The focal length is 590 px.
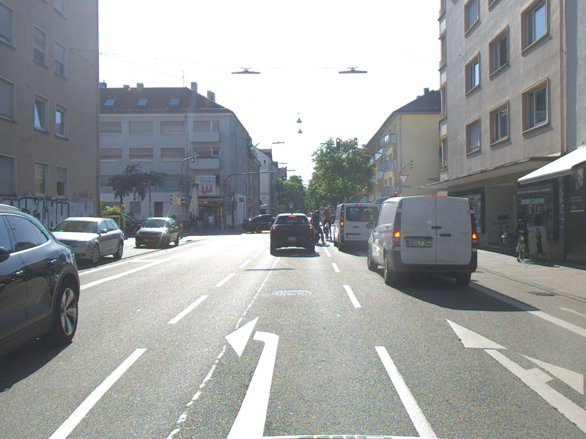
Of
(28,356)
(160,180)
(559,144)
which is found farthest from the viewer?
(160,180)

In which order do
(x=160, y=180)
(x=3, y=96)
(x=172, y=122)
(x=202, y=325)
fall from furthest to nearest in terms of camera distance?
(x=172, y=122), (x=160, y=180), (x=3, y=96), (x=202, y=325)

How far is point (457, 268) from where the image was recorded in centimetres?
1205

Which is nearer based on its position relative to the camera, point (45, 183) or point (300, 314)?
point (300, 314)

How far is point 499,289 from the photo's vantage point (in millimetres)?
12185

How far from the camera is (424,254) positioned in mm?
12108

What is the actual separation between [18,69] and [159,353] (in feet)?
68.3

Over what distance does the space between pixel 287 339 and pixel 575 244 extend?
12683mm

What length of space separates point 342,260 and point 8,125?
45.4 feet

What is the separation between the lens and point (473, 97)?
89.0 feet

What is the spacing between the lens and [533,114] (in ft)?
68.4

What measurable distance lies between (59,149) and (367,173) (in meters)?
51.1

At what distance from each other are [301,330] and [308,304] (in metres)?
2.28

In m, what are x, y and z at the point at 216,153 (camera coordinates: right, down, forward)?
(-9.09, -7.58, 70.91)

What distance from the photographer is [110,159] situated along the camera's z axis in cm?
6605

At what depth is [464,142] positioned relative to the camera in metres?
28.8

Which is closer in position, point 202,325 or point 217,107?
point 202,325

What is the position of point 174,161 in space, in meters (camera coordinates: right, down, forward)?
(-13.03, -6.11, 65.68)

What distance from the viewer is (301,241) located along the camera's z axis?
903 inches

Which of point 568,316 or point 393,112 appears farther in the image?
point 393,112

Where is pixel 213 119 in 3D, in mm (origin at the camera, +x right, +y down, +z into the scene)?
(-8742, -10568, 65580)

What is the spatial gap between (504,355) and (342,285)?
243 inches

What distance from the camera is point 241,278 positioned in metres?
14.2
